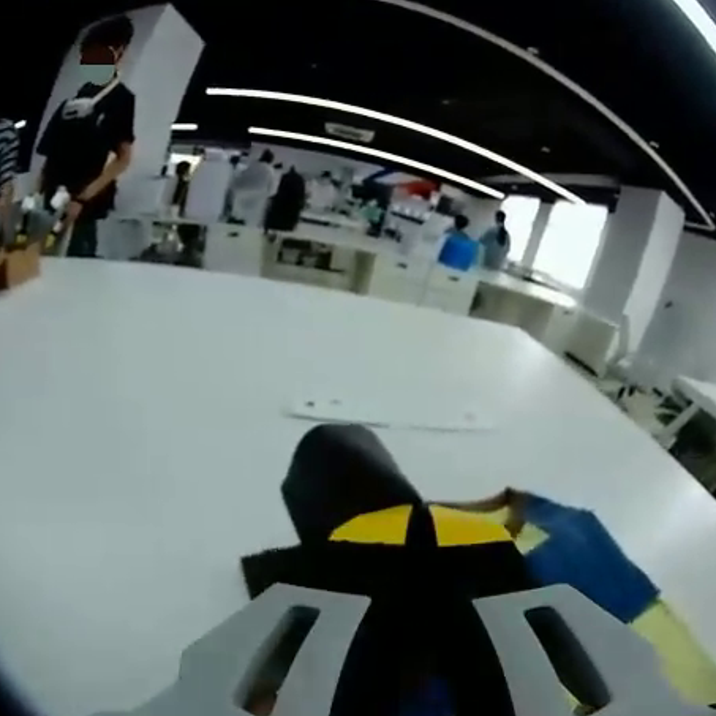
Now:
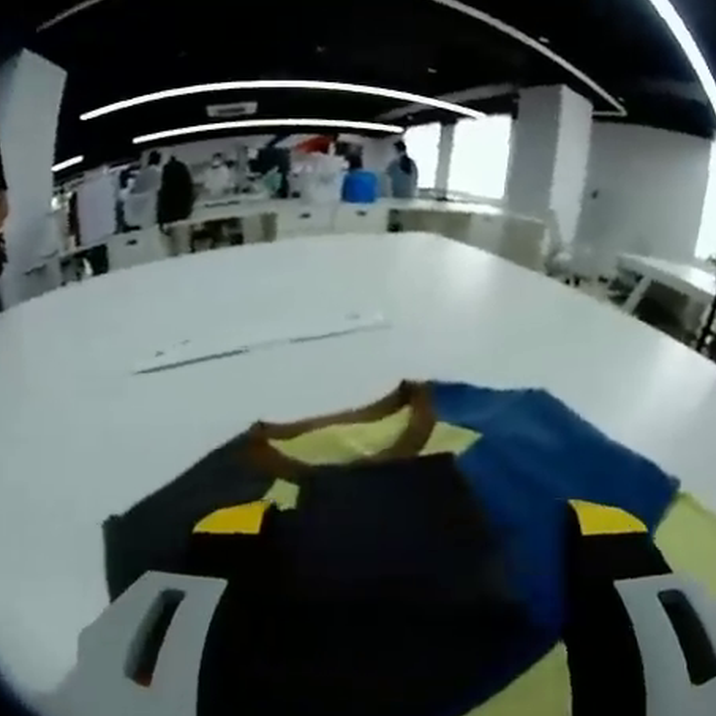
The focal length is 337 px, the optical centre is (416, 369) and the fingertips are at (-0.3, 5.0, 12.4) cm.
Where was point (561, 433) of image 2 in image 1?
[597, 545]
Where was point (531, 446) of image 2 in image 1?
[579, 549]
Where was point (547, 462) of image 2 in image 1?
[584, 562]
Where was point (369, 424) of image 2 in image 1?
[480, 514]
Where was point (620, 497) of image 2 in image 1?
[620, 592]
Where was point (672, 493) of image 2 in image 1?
[652, 598]
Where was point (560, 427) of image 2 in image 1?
[597, 541]
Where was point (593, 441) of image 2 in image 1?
[614, 555]
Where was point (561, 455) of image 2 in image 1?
[592, 560]
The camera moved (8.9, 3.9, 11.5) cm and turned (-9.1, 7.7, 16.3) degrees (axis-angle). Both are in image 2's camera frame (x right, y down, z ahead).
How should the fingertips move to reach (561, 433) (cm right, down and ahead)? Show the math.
Same point in image 1: (597, 545)
Lens distortion: too large to triangulate
Depth by eye ≈ 22.5 cm
Right of the camera ≈ 10.5 cm
Down from the camera ≈ 4.7 cm
Offset = (right, down, depth) - fingertips = (10.5, 4.7, 22.5) - (-0.3, 5.0, 12.4) = (10.8, -0.3, 10.1) cm
Is that point where the fingertips would close? no
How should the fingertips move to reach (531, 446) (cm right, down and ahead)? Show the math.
Same point in image 1: (579, 549)
Lens distortion: too large to triangulate
Depth by eye ≈ 21.4 cm
Right of the camera ≈ 7.8 cm
Down from the camera ≈ 5.2 cm
Offset = (right, down, depth) - fingertips = (7.8, 5.2, 21.4) - (-0.3, 5.0, 12.4) = (8.1, 0.2, 9.0) cm
Is that point where the fingertips would close? no
